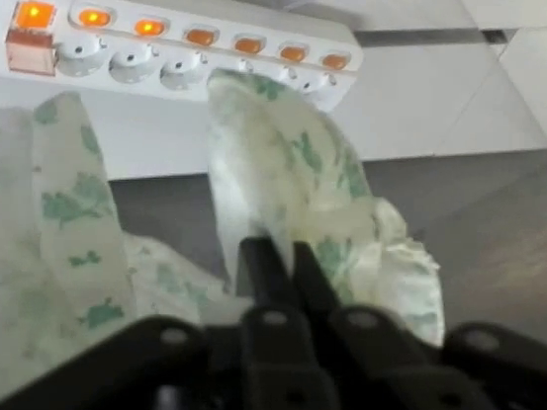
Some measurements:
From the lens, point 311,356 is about 11.7cm away.
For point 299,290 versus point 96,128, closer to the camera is point 299,290.
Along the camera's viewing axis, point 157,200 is 73.8cm out.
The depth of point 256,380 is 10.2cm.
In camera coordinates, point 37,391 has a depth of 10.0cm.
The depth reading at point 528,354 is 12.5cm.
